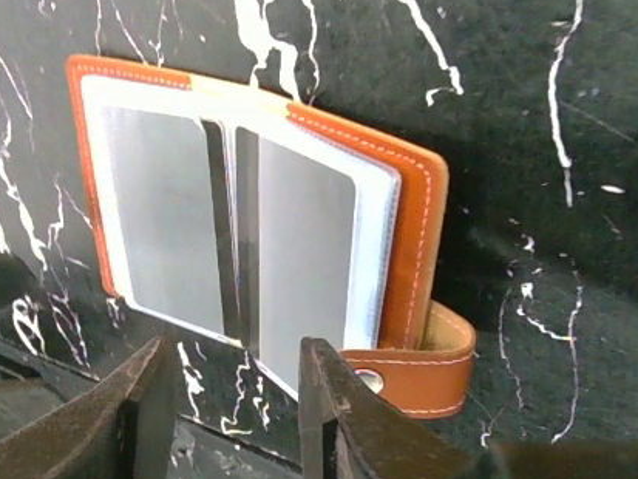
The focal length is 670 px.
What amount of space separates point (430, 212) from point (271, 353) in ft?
0.303

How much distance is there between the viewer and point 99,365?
0.341 meters

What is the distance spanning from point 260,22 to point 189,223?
0.076 meters

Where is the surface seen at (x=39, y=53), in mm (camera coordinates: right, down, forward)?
(-112, -74, 263)

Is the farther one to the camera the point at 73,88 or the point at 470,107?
the point at 73,88

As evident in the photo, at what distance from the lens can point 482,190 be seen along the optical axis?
181mm

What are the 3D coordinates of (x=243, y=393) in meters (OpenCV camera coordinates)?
(-0.032, 0.065, 0.278)

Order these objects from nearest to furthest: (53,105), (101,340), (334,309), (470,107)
(470,107)
(334,309)
(53,105)
(101,340)

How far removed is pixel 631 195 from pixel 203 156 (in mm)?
127

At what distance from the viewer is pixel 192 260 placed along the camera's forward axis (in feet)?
0.804

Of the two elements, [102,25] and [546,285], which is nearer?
[546,285]

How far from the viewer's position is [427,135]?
183 mm

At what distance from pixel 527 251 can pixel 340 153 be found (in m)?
0.056

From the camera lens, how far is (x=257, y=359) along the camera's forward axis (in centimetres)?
24.5

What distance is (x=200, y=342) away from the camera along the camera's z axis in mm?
281

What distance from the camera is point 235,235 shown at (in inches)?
8.90

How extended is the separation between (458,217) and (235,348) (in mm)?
119

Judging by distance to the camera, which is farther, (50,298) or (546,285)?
(50,298)

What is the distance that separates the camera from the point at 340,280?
0.636ft

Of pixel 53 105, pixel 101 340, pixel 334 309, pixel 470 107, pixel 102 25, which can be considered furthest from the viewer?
pixel 101 340

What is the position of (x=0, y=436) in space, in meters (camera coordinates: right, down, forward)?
(-0.084, 0.052, 0.167)

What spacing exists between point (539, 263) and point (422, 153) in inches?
1.76

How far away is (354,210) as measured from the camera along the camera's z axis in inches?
7.13
